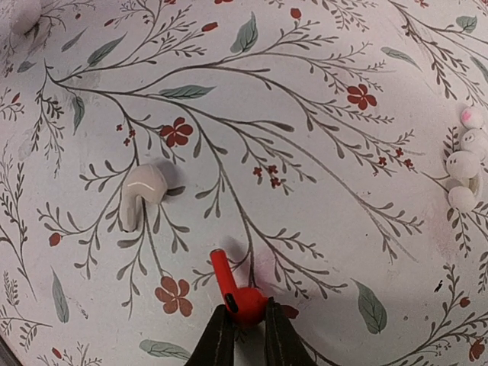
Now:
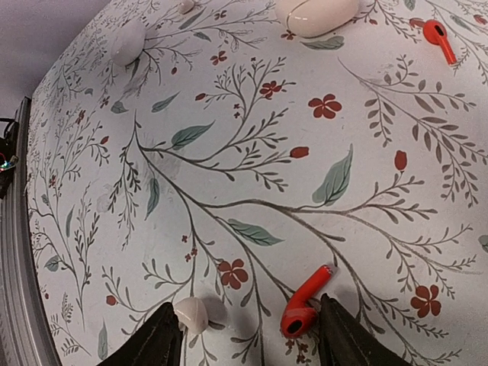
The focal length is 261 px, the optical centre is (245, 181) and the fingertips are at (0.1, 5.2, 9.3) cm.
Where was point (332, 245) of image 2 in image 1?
[261, 76]
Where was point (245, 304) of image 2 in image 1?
[198, 154]
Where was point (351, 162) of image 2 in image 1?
[255, 22]
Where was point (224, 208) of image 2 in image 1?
[152, 85]
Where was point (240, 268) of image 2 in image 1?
[182, 124]
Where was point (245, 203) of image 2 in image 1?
[172, 74]
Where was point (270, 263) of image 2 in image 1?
[209, 108]
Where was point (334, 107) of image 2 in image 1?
out of view
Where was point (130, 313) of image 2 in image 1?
[79, 237]
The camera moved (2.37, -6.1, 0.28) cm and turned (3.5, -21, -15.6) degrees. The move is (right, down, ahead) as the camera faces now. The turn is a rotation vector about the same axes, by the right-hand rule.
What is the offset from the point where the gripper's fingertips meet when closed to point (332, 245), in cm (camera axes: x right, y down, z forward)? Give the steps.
Same point in image 1: (261, 76)
Lens distortion: too large to triangulate
Depth ≈ 10.4 cm
Right of the camera ≈ 3.7 cm
Down from the camera ≈ 2.7 cm
Offset = (right, down, depth) − fingertips = (3.7, 2.7, 10.4) − (0.1, 5.2, 9.3) = (3.6, -2.5, 1.1) cm
Between the fingers? no
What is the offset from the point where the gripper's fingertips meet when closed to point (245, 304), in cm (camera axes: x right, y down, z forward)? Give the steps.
Same point in image 1: (198, 154)
Lens distortion: too large to triangulate
Depth ≈ 11.0 cm
Right of the camera ≈ 0.0 cm
Down from the camera ≈ 5.6 cm
Offset = (right, down, depth) − fingertips = (0.0, 5.6, 11.0) − (0.1, 5.2, 9.3) = (-0.1, 0.4, 1.7) cm
Between the fingers? maybe
